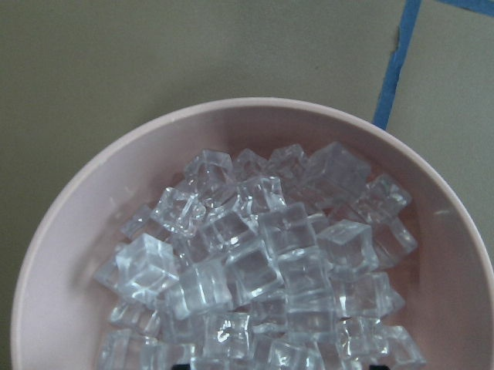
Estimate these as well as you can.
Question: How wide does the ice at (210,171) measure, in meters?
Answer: 0.024 meters

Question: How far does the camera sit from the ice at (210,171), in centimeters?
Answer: 19.0 centimeters

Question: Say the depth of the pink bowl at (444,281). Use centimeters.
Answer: 16.8 centimeters

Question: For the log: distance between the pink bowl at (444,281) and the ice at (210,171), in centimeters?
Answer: 12.7 centimeters

